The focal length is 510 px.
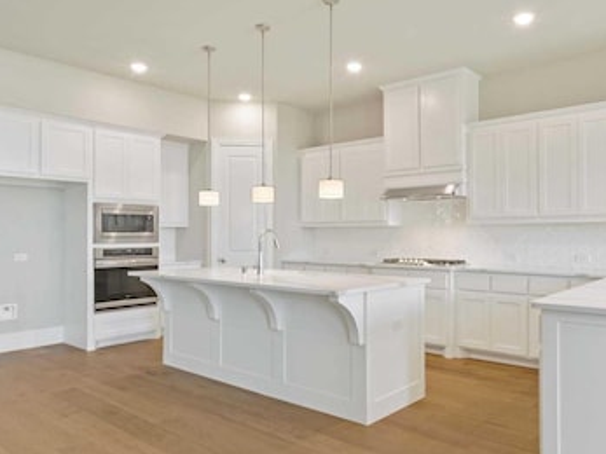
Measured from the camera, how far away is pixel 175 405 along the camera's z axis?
3.67m

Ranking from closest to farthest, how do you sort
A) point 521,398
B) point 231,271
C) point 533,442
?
point 533,442 < point 521,398 < point 231,271

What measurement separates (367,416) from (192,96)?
4555 mm

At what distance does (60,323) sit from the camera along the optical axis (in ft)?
19.0

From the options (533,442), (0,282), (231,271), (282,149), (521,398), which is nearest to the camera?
(533,442)

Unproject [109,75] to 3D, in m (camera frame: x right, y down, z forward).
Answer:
(-2.07, -1.62, 5.59)

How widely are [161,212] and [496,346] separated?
422 centimetres

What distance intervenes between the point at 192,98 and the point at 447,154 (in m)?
3.19

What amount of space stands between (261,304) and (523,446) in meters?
1.95

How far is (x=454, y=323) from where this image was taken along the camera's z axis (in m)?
4.94

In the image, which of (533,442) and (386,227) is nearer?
(533,442)

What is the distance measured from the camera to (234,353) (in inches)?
161

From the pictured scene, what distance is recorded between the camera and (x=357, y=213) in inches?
240

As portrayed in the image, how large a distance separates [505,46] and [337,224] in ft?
9.17

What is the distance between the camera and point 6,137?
4.90m

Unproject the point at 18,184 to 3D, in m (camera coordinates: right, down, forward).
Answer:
(-2.96, -0.45, 5.50)

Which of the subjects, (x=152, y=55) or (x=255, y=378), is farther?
(x=152, y=55)

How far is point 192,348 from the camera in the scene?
4.50 m

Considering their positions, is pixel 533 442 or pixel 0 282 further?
pixel 0 282

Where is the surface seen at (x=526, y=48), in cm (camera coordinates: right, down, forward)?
(206, -164, 453)

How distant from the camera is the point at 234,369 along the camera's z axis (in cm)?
408

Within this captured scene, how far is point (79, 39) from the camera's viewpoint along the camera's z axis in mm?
4605

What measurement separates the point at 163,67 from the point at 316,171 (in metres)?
2.21
